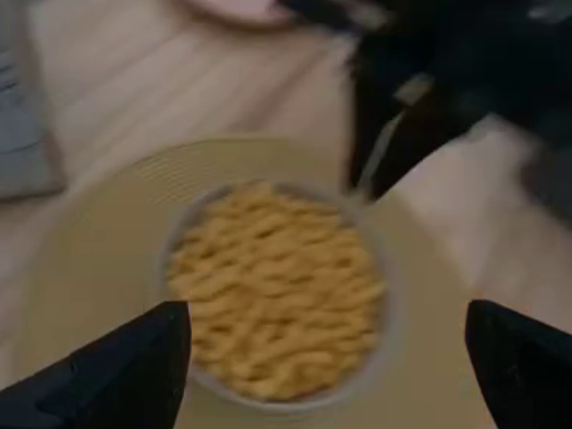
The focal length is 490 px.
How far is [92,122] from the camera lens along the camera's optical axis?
1.448 feet

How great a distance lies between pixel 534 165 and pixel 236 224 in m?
0.357

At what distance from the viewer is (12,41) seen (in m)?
0.264

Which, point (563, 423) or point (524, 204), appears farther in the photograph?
point (524, 204)

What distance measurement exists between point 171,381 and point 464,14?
22.2cm

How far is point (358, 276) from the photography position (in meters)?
0.352

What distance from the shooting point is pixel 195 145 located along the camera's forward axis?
454 millimetres

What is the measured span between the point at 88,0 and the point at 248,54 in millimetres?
170

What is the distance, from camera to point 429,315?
0.423 metres

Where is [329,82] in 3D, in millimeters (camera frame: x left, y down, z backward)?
(-47, -142, -542)

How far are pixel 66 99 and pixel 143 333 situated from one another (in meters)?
0.419

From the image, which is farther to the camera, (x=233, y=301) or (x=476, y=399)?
(x=476, y=399)

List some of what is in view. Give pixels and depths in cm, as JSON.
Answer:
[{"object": "metal spoon", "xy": [373, 148], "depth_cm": 28.0}]

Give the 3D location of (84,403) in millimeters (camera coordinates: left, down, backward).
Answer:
(26, 24, -61)

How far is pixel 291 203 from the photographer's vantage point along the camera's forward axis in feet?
1.206

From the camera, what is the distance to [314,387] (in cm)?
32.1

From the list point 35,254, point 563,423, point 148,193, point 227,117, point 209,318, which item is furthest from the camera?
point 227,117

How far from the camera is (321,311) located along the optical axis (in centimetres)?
33.1
